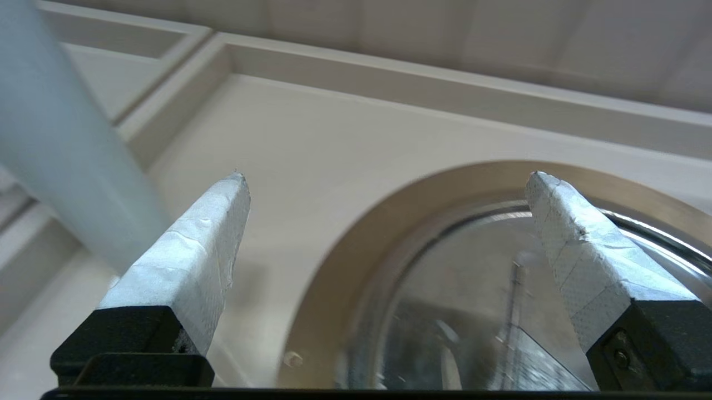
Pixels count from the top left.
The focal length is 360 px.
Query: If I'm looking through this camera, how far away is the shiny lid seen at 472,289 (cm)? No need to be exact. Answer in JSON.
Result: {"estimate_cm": 19}
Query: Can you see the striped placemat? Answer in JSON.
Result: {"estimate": false}
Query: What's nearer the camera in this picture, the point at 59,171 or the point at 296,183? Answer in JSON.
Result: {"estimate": "point at 59,171"}
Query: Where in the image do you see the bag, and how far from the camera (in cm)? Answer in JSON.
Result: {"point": null, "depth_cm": null}
